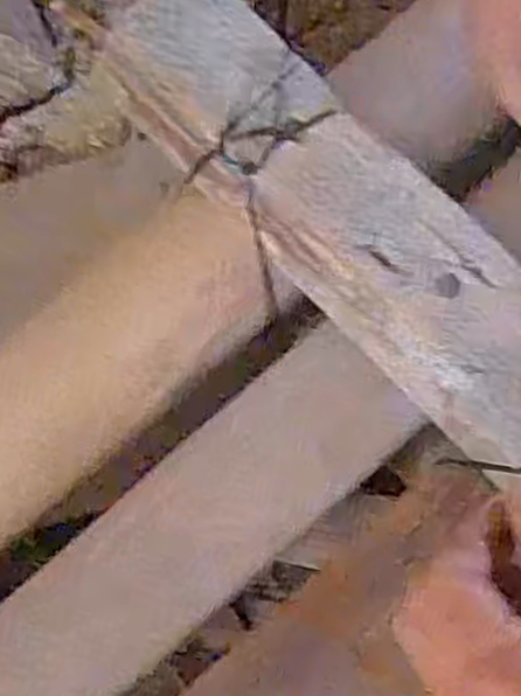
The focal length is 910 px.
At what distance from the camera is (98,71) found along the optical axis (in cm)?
52.4

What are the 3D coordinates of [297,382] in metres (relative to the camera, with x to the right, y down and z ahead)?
(0.015, 0.014, 0.353)

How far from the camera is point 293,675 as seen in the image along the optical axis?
31.1 cm

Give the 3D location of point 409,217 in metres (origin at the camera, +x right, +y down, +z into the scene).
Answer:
(0.051, -0.043, 0.318)

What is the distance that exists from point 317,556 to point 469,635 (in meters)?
0.099

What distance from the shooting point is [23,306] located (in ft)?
1.551

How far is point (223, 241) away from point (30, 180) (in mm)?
184

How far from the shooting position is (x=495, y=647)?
23.1cm

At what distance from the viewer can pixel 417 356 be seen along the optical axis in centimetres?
30.9

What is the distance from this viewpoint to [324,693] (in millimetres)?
306

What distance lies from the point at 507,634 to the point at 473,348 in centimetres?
10.1

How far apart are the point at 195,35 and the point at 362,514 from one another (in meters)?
0.183

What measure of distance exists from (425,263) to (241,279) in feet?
0.258

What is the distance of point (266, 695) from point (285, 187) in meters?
0.178

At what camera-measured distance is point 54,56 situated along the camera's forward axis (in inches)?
20.96

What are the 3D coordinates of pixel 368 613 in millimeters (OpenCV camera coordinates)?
(39, 95, 315)

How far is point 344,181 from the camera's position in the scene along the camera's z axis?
0.323 metres

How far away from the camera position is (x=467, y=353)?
301 mm
